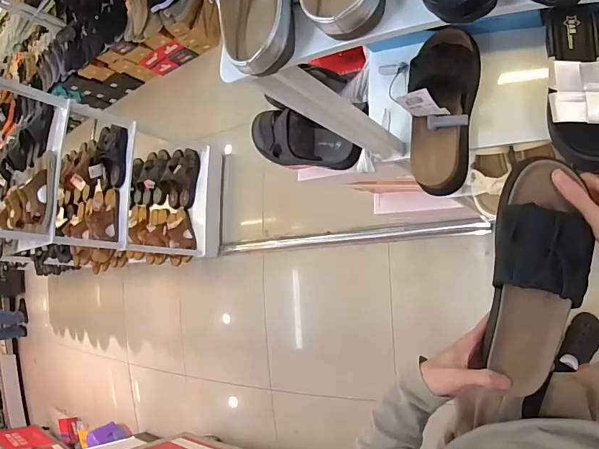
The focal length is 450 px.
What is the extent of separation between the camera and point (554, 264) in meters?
0.324

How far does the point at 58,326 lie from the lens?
10.772 ft

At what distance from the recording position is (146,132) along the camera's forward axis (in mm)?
2380

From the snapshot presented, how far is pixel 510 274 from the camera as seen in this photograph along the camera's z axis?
13.63 inches

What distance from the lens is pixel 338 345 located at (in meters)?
1.662

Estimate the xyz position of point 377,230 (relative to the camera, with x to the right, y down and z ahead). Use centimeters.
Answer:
(28.6, 2.3, 161.6)

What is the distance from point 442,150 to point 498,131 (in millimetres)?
89

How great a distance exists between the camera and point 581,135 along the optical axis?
46.2 centimetres

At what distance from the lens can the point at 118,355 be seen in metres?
2.541

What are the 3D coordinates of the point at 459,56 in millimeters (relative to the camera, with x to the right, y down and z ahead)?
(197, -225, 527)

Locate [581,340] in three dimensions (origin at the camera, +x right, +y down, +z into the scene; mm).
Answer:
(820, 357, 1098)

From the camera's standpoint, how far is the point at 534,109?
0.526m

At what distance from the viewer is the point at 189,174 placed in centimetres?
202.3

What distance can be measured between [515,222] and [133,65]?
8.667ft
